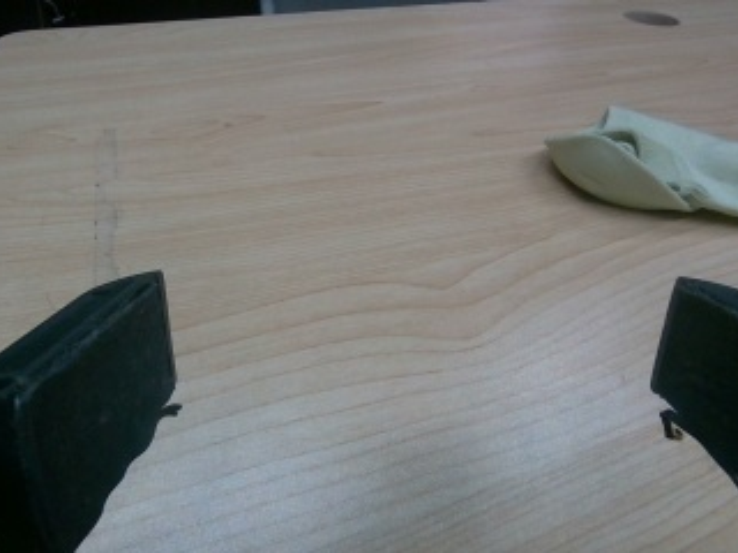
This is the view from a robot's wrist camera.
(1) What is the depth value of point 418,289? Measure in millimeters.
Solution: 188 millimeters
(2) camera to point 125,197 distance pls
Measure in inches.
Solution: 8.9 inches
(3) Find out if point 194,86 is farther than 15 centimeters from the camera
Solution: yes
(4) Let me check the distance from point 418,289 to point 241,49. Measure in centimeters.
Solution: 28.0 centimeters
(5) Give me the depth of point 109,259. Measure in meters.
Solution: 0.195 meters
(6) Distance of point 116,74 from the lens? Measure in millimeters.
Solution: 332 millimeters
